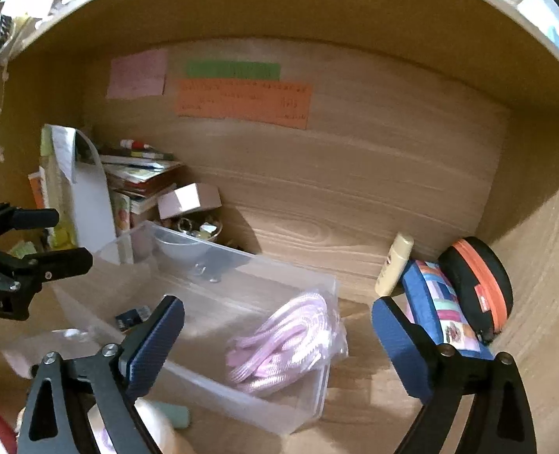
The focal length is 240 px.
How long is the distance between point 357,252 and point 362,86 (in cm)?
25.3

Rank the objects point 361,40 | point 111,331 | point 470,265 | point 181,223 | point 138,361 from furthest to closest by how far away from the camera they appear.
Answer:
point 181,223 > point 470,265 > point 361,40 > point 111,331 > point 138,361

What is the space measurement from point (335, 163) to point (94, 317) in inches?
13.18

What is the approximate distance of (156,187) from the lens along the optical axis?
0.314m

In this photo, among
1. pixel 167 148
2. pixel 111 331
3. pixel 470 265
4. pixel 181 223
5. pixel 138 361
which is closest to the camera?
pixel 138 361

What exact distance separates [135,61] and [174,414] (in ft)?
1.675

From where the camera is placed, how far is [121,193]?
286 millimetres

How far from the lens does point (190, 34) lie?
0.253 meters

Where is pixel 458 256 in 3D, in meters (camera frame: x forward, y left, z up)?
(0.263, -0.245, -0.039)

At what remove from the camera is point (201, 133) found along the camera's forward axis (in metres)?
0.342

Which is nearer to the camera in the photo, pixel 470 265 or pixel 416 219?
pixel 470 265

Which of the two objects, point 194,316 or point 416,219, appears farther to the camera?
point 416,219

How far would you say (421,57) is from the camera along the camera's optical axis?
20.2 centimetres

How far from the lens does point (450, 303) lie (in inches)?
9.32

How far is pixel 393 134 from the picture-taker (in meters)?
0.291

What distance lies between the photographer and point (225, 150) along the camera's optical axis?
347 millimetres

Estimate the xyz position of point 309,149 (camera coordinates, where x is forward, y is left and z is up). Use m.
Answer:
(0.326, -0.042, 0.108)

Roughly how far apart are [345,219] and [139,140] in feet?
1.234

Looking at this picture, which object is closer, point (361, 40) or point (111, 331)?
point (111, 331)

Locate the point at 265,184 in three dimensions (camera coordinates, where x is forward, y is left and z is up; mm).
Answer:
(358, 21, 63)

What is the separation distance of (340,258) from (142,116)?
1.368 ft

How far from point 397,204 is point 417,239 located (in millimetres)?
70

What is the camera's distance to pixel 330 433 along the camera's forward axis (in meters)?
0.155
